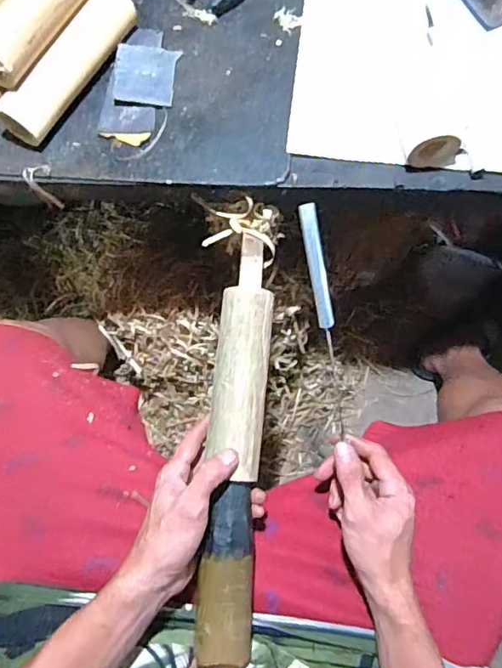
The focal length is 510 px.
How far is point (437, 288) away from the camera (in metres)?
1.047

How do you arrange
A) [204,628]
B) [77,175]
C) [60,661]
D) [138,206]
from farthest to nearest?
[138,206]
[77,175]
[204,628]
[60,661]

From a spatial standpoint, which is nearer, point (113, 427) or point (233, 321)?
point (233, 321)

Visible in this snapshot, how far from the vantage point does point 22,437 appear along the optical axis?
52.9 centimetres

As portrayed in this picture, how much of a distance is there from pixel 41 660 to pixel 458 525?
1.243ft

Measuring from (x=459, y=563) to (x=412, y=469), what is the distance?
9.3 cm

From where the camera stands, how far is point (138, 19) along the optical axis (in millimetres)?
556

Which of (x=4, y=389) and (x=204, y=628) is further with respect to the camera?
(x=4, y=389)

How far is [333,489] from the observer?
50.1 cm

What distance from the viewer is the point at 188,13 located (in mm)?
557

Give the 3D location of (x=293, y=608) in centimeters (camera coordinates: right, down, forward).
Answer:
(4.0, 25.8, 49.0)

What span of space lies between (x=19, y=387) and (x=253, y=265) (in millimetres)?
276

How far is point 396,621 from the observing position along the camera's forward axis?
1.399 ft

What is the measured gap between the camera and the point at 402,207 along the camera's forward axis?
90.1 centimetres

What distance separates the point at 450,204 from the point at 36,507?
87.0cm

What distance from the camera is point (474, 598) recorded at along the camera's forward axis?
1.582 feet

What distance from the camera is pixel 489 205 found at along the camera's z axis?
3.351 feet

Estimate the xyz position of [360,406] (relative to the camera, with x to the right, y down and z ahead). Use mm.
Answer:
(218, 144, 1026)

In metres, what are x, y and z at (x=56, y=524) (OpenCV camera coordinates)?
(-0.193, 0.189, 0.516)

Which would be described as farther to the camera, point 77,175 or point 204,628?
point 77,175

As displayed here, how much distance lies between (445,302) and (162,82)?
29.26 inches

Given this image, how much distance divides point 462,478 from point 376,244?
0.505m

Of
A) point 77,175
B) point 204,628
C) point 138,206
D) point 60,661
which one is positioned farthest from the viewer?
point 138,206
